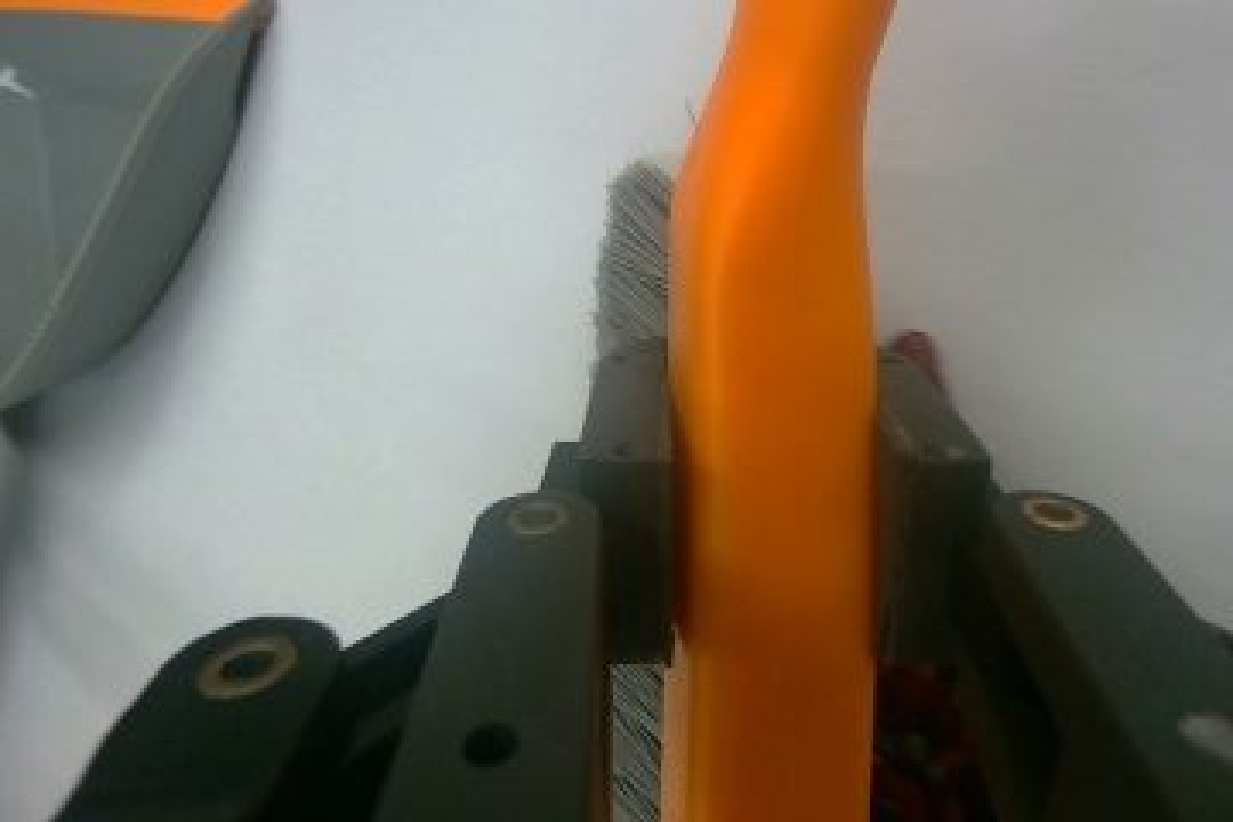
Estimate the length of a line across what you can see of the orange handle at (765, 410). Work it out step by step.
Actual size ≈ 2.1 cm
Endpoints: (677, 408), (873, 413)
Size in pixels = √((873 - 677)² + (413 - 408)²) = 196 px
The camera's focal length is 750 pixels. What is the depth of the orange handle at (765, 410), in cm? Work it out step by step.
Depth = focal length × actual size / size in pixels = 750 × 2.1 / 196 = 8.0 cm
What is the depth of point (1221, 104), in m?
0.103
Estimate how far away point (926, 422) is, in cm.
8.1
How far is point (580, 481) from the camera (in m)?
0.075
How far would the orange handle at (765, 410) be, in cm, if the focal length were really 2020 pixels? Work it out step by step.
Depth = focal length × actual size / size in pixels = 2020 × 2.1 / 196 = 21.6 cm
